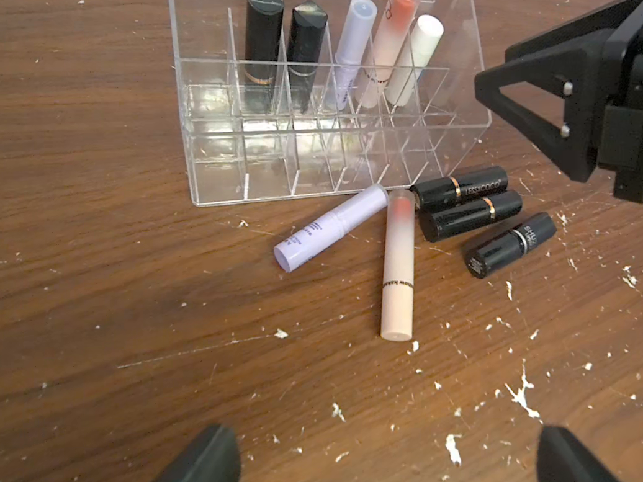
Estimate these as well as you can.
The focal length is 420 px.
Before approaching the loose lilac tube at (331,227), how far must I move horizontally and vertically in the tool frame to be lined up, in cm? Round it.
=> Shift 3 centimetres left and 4 centimetres down.
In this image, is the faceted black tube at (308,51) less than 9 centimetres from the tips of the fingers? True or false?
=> False.
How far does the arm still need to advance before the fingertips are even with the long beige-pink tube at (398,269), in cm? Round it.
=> 15 centimetres more.
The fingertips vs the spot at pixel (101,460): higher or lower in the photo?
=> The fingertips are higher in the photo.
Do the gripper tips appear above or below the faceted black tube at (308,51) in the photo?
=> In the photo, the gripper tips are below the faceted black tube at (308,51).
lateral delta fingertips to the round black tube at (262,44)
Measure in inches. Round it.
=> About 3 inches left.
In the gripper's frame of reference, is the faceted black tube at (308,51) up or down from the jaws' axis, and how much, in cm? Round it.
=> Go 5 centimetres up.
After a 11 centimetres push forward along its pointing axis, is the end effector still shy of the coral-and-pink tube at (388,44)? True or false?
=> True.
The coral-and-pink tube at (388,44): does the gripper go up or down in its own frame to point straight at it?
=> Go up.
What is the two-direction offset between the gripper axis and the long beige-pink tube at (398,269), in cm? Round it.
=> Move 1 centimetre right and 7 centimetres down.
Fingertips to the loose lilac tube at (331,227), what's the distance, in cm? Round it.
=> Around 17 centimetres, I'd say.
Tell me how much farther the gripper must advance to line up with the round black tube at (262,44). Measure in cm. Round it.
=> That'd be 21 centimetres.
